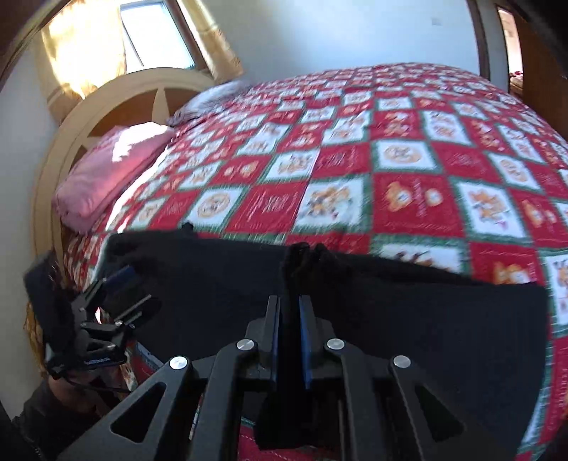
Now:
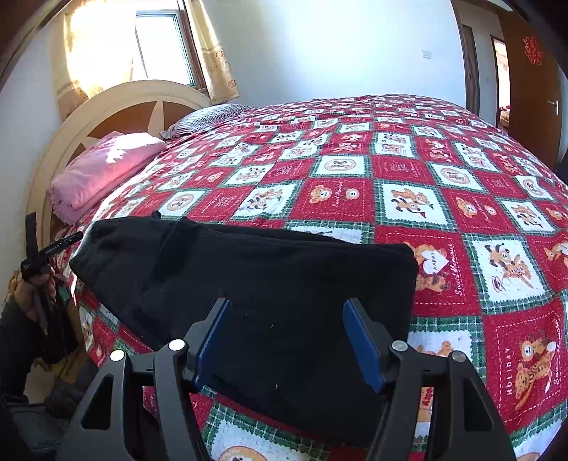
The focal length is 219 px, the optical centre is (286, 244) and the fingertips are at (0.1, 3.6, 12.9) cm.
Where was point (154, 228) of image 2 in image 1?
[198, 250]
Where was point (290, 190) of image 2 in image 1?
[358, 189]
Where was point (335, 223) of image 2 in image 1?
[429, 239]
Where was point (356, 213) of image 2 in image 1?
[446, 226]
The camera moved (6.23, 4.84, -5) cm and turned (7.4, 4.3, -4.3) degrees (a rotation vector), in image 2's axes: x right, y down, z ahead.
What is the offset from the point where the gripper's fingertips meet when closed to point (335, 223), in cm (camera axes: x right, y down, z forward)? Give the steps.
Same point in image 1: (429, 239)
Lens distortion: too large to triangulate
Depth ≈ 22.1 cm
Right of the camera ≈ 5.1 cm
Down from the camera ≈ -2.2 cm
From the fingertips = (right, down, depth) − fingertips = (5.1, -2.2, 22.1) − (0.1, 3.6, 12.9) = (5.0, -5.8, 9.2) cm
Is that point where the fingertips would close? no
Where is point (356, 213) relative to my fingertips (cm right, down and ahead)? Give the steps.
Same point in image 1: (446, 226)
Lens distortion: too large to triangulate
Depth ≈ 22.6 cm
Right of the camera ≈ 7.6 cm
Down from the camera ≈ -3.3 cm
From the fingertips = (right, down, depth) − fingertips = (7.6, -3.3, 22.6) − (0.1, 3.6, 12.9) = (7.5, -6.9, 9.7) cm
Is that point where the fingertips would close? no
